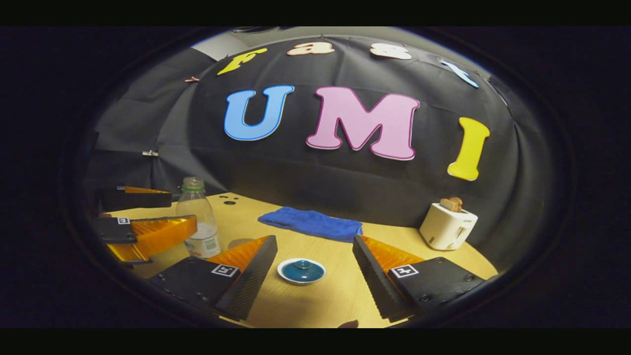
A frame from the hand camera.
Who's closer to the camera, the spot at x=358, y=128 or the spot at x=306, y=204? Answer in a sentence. From the camera's viewpoint, the closer of the spot at x=358, y=128 and the spot at x=306, y=204 is the spot at x=358, y=128.
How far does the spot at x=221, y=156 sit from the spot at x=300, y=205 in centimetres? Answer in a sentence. A string stretched from the spot at x=300, y=205 to the spot at x=221, y=156 would measure 46.1 cm.
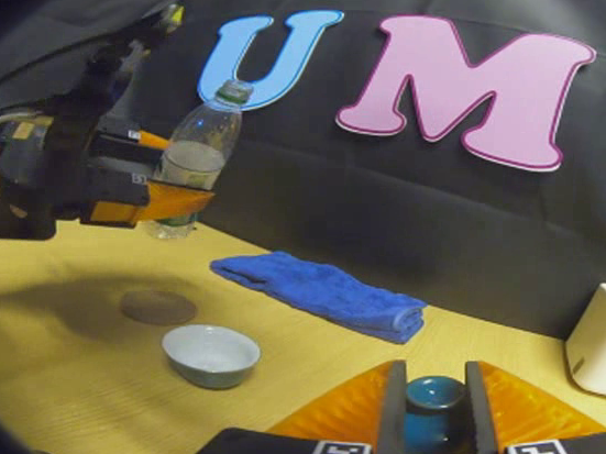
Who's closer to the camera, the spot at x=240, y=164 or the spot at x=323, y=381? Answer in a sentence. From the camera's viewpoint, the closer of the spot at x=240, y=164 and the spot at x=323, y=381 is the spot at x=323, y=381.
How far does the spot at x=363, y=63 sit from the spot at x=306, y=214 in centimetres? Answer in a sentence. A string stretched from the spot at x=306, y=214 to the spot at x=363, y=63 would measure 33.5 cm.
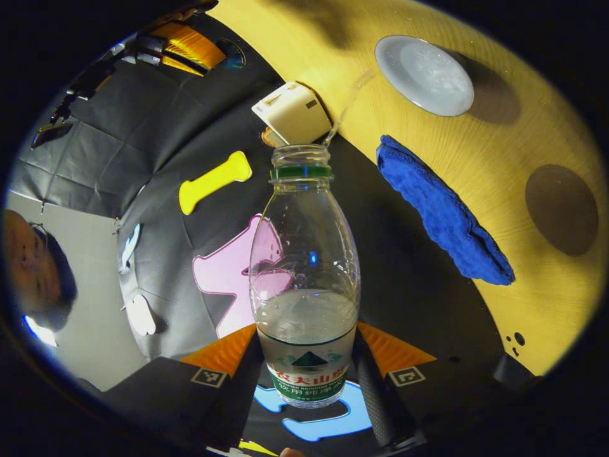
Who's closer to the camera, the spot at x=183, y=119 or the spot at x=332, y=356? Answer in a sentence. From the camera's viewpoint, the closer of the spot at x=183, y=119 and the spot at x=332, y=356 is the spot at x=332, y=356.
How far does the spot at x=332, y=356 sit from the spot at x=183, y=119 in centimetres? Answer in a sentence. A string stretched from the spot at x=183, y=119 to the spot at x=332, y=356 would measure 68.0 cm.
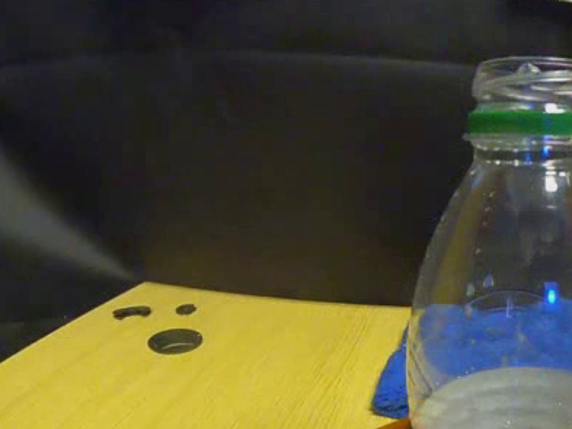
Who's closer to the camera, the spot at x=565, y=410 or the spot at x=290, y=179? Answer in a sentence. From the camera's viewpoint, the closer of the spot at x=565, y=410 and the spot at x=290, y=179 is the spot at x=565, y=410.
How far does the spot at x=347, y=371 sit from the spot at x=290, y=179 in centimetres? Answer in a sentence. A string stretched from the spot at x=290, y=179 to the spot at x=347, y=371 would measure 18.7 cm.
